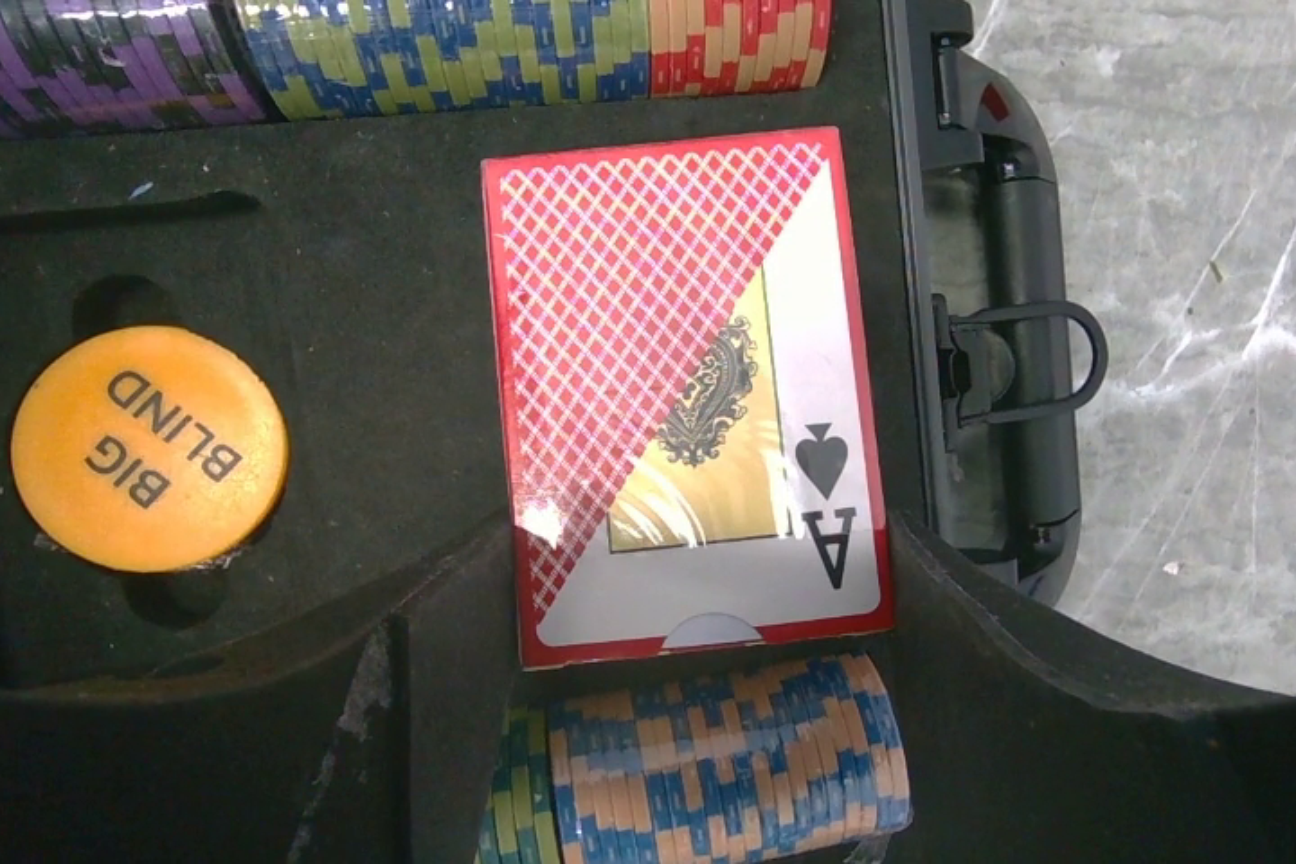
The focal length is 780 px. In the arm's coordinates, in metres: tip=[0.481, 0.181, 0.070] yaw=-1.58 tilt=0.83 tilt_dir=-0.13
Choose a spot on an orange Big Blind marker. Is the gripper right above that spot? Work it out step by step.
Orange Big Blind marker: pixel (150, 454)
Spot straight below the gripper: (704, 526)
Error right in the image ~ -0.108 m
Error up in the image ~ 0.013 m
Image right, in the arm's axes = (cos(yaw), sin(yaw)) = (cos(-1.58), sin(-1.58)) = (-0.009, -1.000)
Image up, in the arm's axes = (-sin(yaw), cos(yaw)) = (1.000, -0.009)
Move = error right * image right + error up * image up = -0.108 * (-0.009, -1.000) + 0.013 * (1.000, -0.009) = (0.014, 0.108) m
Goal = tip + move = (0.481, 0.181) + (0.014, 0.108) = (0.495, 0.289) m
Distance to move = sqrt(0.014**2 + 0.108**2) = 0.109 m
Lined up (within 0.02 m)? 0.109 >= 0.02, so no
